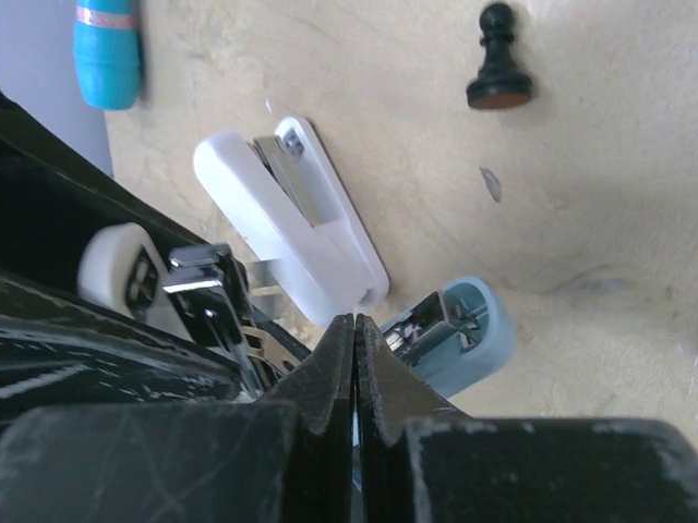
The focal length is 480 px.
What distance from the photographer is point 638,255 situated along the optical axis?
146mm

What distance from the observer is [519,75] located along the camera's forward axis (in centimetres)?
14.6

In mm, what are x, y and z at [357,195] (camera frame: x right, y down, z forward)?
(4, -32, 234)

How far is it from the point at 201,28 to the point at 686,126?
27.7cm

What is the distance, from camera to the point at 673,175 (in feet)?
0.437

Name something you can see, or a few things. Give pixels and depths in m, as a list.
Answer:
- teal tube (107, 49): 0.347 m

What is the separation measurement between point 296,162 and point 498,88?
12.1cm

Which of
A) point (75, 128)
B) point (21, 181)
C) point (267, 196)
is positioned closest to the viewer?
point (21, 181)

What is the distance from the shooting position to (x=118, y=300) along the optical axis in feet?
0.349

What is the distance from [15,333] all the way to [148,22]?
33.4cm

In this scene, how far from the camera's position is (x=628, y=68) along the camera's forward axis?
0.135m

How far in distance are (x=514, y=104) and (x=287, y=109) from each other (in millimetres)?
136

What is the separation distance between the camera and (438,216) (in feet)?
0.655

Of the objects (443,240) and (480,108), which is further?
(443,240)

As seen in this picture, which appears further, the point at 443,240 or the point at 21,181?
the point at 443,240

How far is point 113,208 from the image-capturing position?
125mm

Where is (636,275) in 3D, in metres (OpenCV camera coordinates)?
(0.091, 0.004, 0.147)

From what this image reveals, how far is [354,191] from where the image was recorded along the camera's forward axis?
23.4 cm
